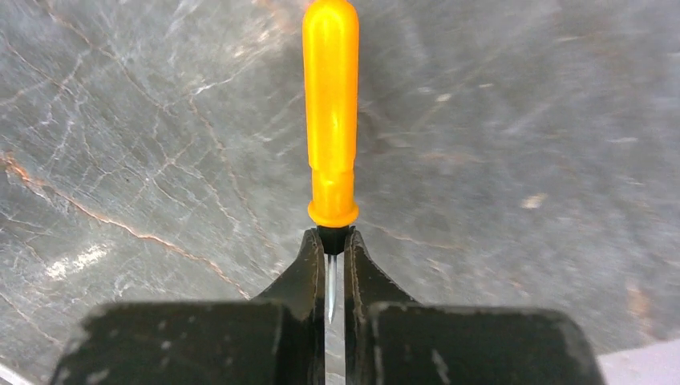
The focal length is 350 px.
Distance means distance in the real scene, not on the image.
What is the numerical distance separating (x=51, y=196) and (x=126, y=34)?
0.088m

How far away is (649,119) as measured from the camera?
0.145 m

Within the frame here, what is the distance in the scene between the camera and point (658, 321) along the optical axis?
0.216m

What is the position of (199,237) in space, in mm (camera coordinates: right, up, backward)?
(-69, -22, -173)

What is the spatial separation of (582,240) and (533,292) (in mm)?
41

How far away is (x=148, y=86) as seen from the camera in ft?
0.434

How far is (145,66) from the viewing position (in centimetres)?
12.8

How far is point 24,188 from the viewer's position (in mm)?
154

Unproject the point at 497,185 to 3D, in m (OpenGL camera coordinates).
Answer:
(0.074, 0.004, -0.160)

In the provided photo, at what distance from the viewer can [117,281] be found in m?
0.187

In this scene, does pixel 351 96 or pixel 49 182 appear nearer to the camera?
pixel 351 96

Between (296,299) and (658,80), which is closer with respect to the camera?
(296,299)

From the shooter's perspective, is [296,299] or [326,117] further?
[326,117]

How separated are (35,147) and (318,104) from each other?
12.7 centimetres

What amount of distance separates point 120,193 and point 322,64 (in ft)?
0.384

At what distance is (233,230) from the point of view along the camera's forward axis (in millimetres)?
171

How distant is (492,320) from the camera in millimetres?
33

